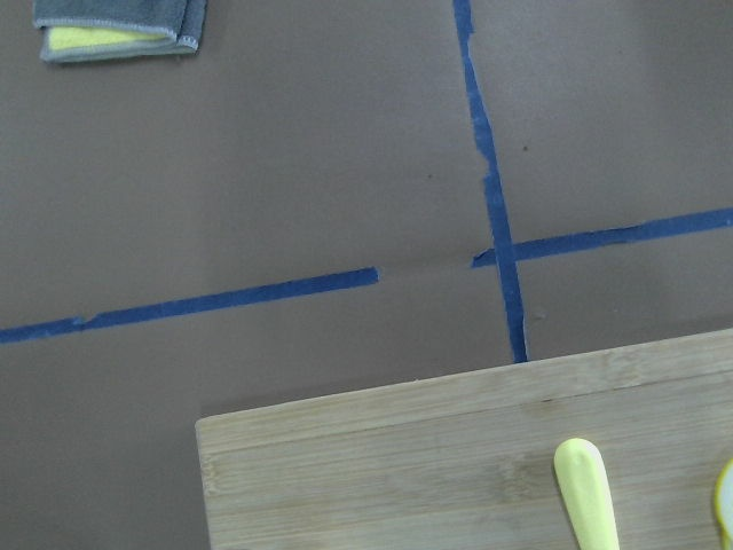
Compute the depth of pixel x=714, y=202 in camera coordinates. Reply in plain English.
I'd say 277 mm.
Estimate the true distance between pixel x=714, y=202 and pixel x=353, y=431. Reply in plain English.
The distance is about 226 mm.
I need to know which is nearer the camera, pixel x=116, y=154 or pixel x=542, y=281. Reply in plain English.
I'd say pixel x=542, y=281.
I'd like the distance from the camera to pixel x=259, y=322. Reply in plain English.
320 mm.
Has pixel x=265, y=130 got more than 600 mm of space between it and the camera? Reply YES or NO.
NO
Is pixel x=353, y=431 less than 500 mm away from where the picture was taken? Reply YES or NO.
YES
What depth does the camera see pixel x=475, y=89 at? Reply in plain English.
Its depth is about 308 mm.
